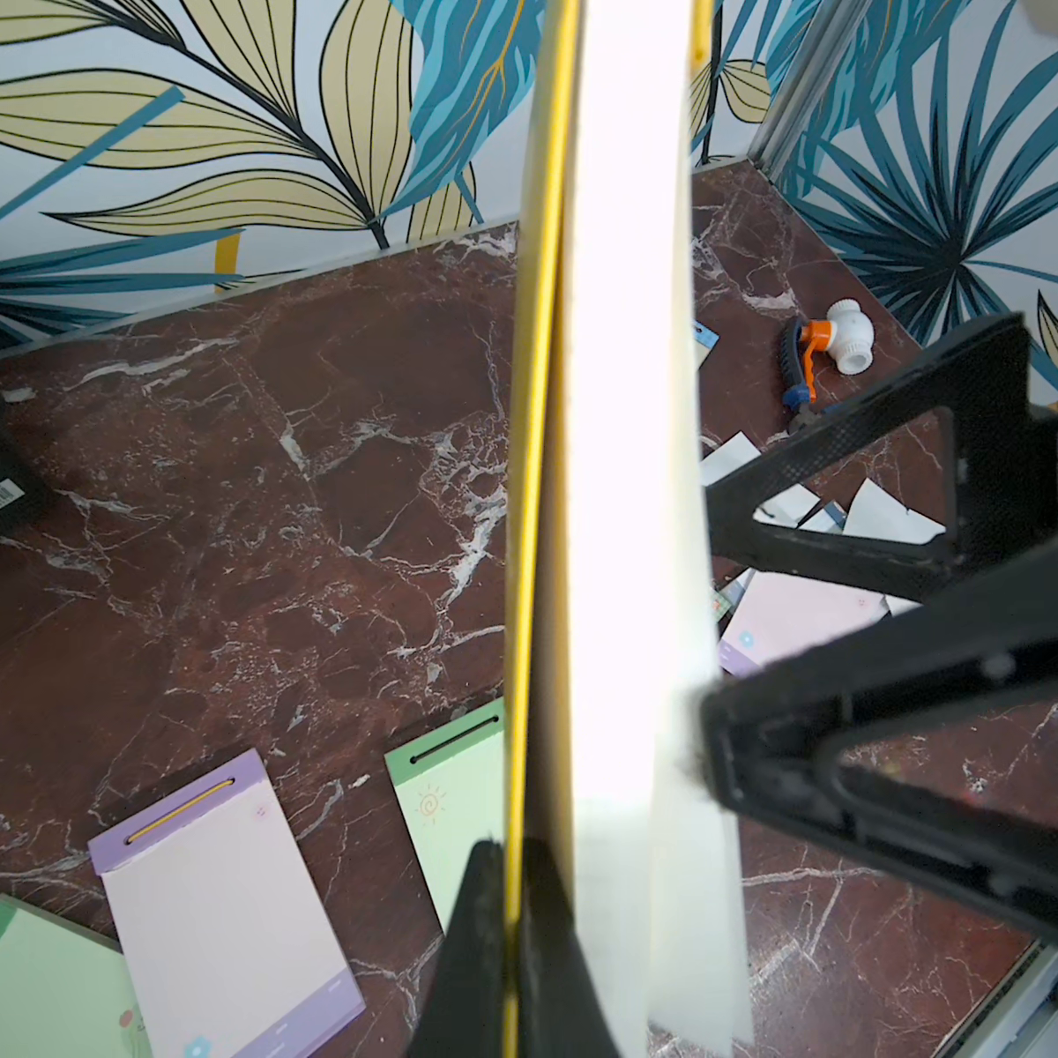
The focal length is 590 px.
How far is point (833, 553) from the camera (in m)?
0.147
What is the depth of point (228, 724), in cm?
38.1
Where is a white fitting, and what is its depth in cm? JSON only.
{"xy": [852, 328], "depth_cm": 58.8}
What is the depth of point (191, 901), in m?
0.319
